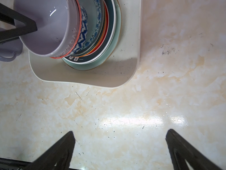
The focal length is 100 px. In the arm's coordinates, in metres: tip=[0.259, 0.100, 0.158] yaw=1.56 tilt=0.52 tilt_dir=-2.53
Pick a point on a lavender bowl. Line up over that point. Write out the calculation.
Lavender bowl: at (47, 26)
Spot straight below the gripper: (138, 99)
Error right in the picture: about -0.163 m
Error up in the picture: about 0.142 m
Picture right, in the arm's axes = (cos(yaw), sin(yaw)) = (cos(1.56), sin(1.56)) = (0.011, 1.000)
Picture up, in the arm's axes = (-sin(yaw), cos(yaw)) = (-1.000, 0.011)
Move = error right * picture right + error up * picture up = -0.163 * (0.011, 1.000) + 0.142 * (-1.000, 0.011) = (-0.144, -0.161) m
New position = tip + move = (0.259, 0.100) + (-0.144, -0.161) = (0.115, -0.061) m
Distance to move = sqrt((-0.144)^2 + (-0.161)^2) = 0.216 m
Lined up before moving (within 0.02 m)? 0.216 >= 0.02, so no
